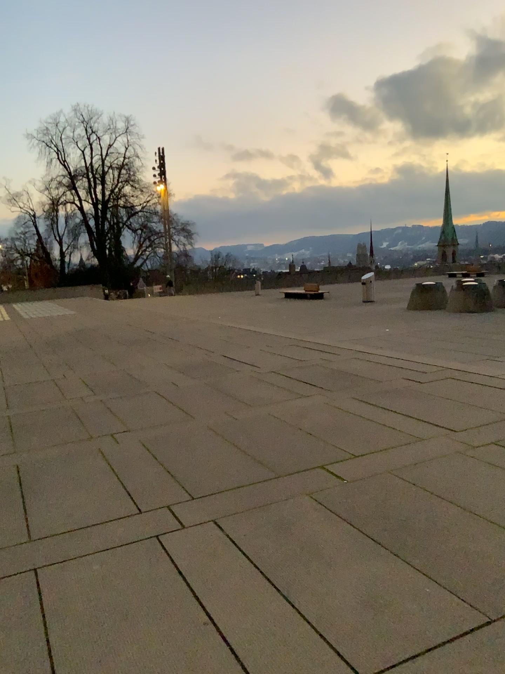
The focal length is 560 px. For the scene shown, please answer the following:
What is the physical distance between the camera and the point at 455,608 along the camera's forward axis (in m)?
2.71

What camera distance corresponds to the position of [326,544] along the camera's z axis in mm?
3361

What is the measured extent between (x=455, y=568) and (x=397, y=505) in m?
0.79

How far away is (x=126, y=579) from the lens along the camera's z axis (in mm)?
3131

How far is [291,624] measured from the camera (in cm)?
267

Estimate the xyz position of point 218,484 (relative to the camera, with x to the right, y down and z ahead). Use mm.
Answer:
(-258, 1208, 4371)

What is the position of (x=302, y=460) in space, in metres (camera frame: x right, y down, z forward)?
(0.43, 1.11, 4.75)

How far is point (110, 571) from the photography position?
3.22 meters

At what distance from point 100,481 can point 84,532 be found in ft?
2.73

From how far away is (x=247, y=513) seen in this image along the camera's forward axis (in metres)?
3.85

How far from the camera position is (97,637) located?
266 centimetres

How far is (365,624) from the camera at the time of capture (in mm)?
2635

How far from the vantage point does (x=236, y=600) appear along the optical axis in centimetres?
288

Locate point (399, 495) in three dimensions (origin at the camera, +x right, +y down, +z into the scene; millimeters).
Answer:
(1050, 1169, 3959)
